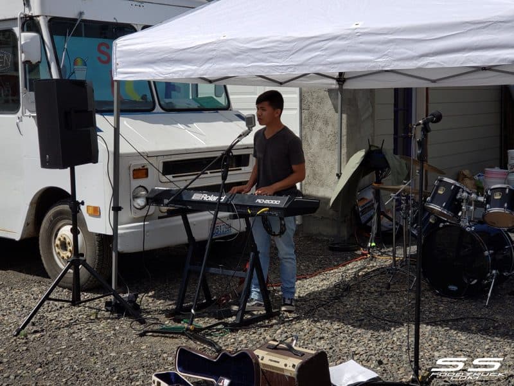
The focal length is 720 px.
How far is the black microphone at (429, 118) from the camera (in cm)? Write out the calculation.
Opposite edges: (416, 125), (441, 113)
Actual span across the view ~ 17.4 cm
Span in pixels = sqrt((441 - 416)**2 + (125 - 113)**2) = 28 px
Depth = focal length * actual span / span in pixels = 720 * 17.4 / 28 = 447.4 cm
